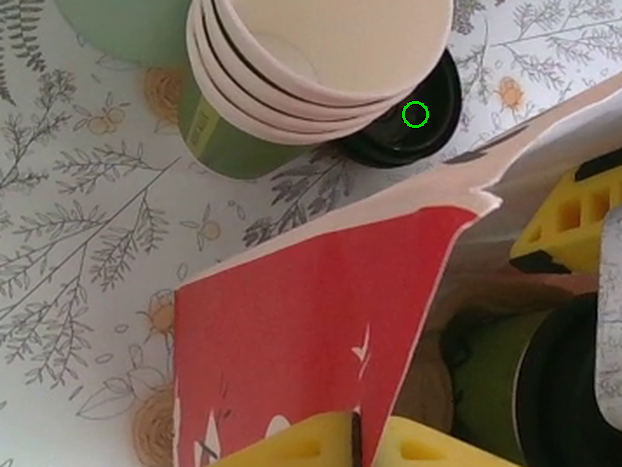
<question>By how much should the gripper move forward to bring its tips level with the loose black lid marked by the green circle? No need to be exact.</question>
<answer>12 inches</answer>
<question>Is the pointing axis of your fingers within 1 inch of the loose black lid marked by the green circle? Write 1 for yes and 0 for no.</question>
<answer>0</answer>
